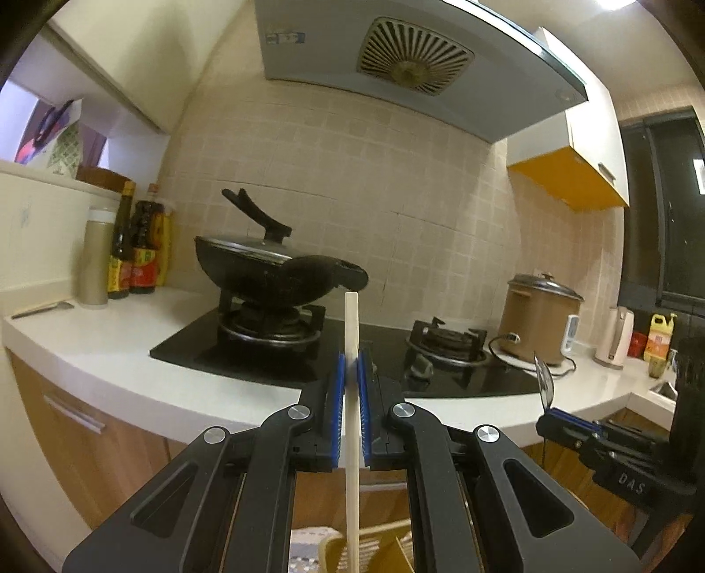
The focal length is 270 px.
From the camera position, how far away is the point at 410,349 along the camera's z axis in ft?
1.924

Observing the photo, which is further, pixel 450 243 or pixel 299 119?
pixel 450 243

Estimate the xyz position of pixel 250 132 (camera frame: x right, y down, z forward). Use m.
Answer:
(-0.328, -0.507, 0.714)

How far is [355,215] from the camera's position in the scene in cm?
81.3

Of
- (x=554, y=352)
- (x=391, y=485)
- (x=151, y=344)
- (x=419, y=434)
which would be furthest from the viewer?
(x=554, y=352)

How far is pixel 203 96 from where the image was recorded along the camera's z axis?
654 millimetres

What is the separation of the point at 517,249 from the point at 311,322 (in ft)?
2.882

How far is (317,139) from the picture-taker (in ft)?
2.486

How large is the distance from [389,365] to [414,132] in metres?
0.782

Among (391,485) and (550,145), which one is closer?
(391,485)

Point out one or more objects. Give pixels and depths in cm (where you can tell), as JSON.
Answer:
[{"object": "pale chopstick", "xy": [353, 397]}, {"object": "lidded wok", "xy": [273, 269], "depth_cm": 38.8}, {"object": "yellow slotted utensil basket", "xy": [375, 547]}, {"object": "spoon", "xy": [544, 379]}]

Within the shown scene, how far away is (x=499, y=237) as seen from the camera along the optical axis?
36.08 inches

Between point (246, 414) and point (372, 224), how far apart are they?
2.278ft

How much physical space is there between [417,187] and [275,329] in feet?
2.139

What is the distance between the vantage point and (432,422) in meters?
0.071

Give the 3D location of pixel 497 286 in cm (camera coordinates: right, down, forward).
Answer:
(55.7, -2.1, 94.0)

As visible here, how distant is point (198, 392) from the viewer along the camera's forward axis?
251 mm

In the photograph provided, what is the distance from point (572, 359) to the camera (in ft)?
2.348
